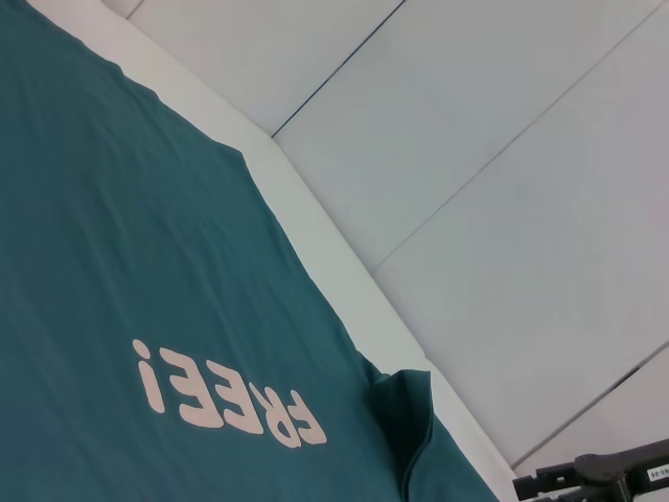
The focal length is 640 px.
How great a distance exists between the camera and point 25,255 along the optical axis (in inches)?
13.18

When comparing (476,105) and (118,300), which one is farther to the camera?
(476,105)

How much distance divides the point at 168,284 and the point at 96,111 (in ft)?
0.726

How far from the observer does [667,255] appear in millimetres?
860

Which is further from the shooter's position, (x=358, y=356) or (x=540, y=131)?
(x=540, y=131)

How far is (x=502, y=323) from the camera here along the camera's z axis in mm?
948

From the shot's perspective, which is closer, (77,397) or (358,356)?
(77,397)

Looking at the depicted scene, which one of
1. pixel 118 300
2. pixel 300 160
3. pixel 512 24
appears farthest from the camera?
pixel 300 160

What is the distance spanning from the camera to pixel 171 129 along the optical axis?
2.373 feet

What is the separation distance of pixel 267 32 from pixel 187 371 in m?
0.847

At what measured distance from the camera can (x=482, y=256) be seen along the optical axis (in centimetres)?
99.3

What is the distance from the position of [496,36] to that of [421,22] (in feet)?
0.488

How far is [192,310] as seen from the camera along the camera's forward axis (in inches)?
17.44

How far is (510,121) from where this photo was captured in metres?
1.017

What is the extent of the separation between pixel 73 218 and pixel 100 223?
2.5cm

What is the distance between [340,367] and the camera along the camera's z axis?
597 millimetres

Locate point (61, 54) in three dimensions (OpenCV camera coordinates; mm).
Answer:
(-252, -190, 608)

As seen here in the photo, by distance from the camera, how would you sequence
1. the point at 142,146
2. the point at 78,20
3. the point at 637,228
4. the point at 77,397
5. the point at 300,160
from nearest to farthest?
the point at 77,397
the point at 142,146
the point at 78,20
the point at 637,228
the point at 300,160

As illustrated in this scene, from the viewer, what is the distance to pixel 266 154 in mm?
1093

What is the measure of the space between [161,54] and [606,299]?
74.7cm

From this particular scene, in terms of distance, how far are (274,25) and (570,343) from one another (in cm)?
70.1

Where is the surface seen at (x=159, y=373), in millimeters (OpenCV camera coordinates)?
(-93, 66, 355)

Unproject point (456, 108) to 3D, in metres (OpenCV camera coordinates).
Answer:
(0.215, -0.247, 1.072)
